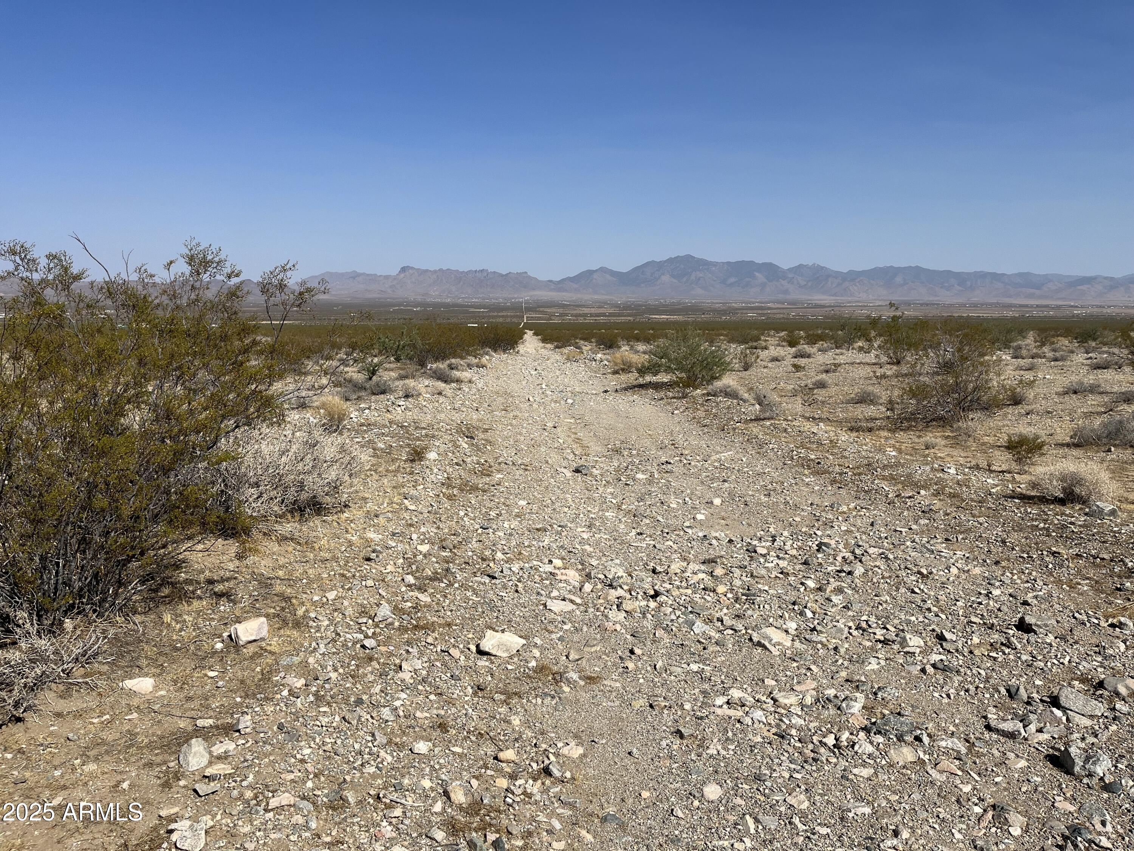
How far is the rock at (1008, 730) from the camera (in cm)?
327.1
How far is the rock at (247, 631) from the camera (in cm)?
407.0
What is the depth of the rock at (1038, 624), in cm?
428.2
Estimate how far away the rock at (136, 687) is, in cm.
357.0
